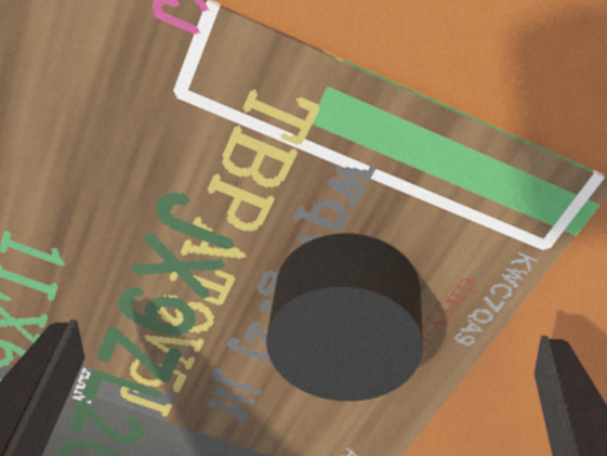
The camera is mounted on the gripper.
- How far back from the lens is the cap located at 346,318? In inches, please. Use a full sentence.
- Looking through the camera, the cap located at 346,318 is about 6.0 in away.
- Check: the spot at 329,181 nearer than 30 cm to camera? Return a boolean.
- true
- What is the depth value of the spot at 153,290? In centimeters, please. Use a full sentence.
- From the lens, the spot at 153,290 is about 17.5 cm away.
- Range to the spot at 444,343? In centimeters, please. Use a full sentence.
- Relative to the camera, the spot at 444,343 sits at a depth of 17.7 cm.
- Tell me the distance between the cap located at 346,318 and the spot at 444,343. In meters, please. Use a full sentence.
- The real-world distance between the cap located at 346,318 and the spot at 444,343 is approximately 0.034 m.
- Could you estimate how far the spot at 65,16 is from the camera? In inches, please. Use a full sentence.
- From where the picture was taken, the spot at 65,16 is about 5.5 in away.
